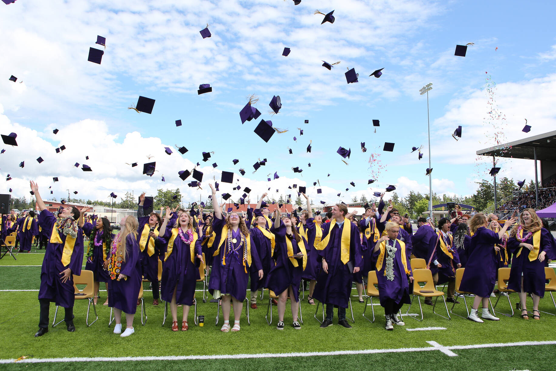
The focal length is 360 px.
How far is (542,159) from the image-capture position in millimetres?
33754

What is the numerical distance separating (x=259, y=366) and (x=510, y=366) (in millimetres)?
2978

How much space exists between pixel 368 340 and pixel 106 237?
439cm

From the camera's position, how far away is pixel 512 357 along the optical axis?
14.9 ft

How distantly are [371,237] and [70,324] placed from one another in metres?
5.97

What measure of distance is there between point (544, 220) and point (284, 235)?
646cm

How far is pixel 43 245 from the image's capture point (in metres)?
21.0

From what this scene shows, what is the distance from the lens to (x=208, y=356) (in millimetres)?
4496

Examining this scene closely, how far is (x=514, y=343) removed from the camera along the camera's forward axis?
5.06 meters

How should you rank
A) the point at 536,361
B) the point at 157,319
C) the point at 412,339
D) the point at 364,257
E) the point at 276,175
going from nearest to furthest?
1. the point at 536,361
2. the point at 412,339
3. the point at 157,319
4. the point at 364,257
5. the point at 276,175

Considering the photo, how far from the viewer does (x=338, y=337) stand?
17.4 feet

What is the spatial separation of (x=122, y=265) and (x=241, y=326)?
208cm

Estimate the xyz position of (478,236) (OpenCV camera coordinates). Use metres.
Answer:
(3.49, 0.89, 6.22)

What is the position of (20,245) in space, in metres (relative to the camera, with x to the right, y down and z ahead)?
(-11.44, 2.68, 16.05)

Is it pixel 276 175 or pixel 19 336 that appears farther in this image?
pixel 276 175

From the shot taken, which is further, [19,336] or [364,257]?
[364,257]

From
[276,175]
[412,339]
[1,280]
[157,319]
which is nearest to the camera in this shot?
[412,339]

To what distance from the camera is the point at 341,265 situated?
18.8 ft

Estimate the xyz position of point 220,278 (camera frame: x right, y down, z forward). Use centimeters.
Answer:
(-87, 141, 545)

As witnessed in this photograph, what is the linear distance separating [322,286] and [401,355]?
1.61m

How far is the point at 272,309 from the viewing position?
21.7ft

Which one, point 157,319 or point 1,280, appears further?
point 1,280

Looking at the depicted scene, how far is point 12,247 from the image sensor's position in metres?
17.3
